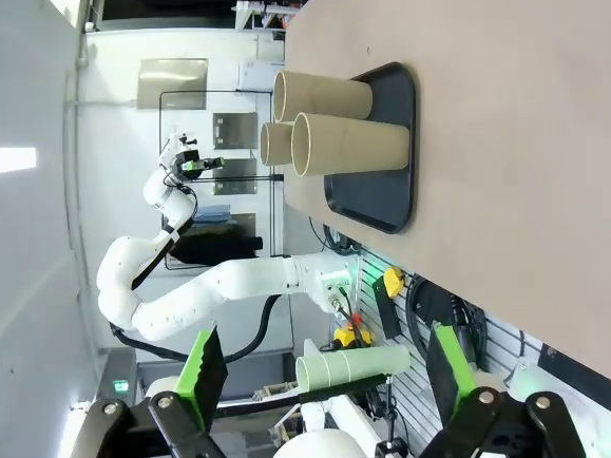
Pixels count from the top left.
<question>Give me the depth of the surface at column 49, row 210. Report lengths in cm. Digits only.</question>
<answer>308.6</answer>
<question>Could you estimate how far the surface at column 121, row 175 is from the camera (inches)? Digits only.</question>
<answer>154.0</answer>
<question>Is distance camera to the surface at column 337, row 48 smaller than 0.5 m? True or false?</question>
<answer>False.</answer>
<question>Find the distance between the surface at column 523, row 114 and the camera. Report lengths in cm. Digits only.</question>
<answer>32.8</answer>
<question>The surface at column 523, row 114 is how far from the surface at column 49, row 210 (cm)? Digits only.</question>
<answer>383.4</answer>
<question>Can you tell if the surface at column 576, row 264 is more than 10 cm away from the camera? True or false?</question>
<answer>True.</answer>
